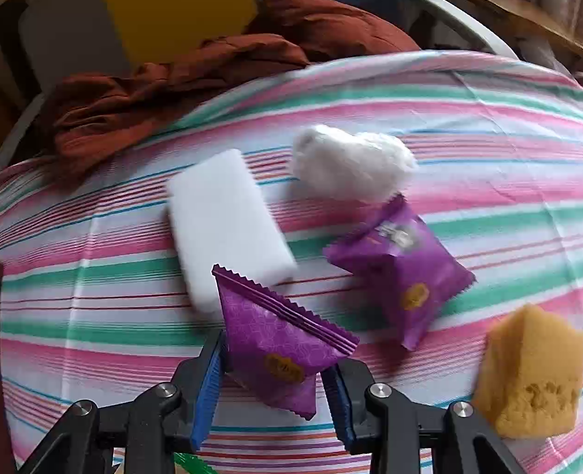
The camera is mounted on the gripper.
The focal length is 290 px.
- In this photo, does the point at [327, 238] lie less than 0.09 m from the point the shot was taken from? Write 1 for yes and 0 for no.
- 0
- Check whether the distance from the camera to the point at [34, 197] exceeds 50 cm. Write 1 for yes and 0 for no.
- 0
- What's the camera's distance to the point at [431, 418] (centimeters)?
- Maybe 6.6 cm.
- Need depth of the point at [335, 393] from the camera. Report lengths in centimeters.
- 8.1 cm, roughly.
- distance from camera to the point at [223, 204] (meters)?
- The camera is 0.158 m from the point at [223, 204].
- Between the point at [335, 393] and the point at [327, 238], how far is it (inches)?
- About 3.7 in, straight-line.
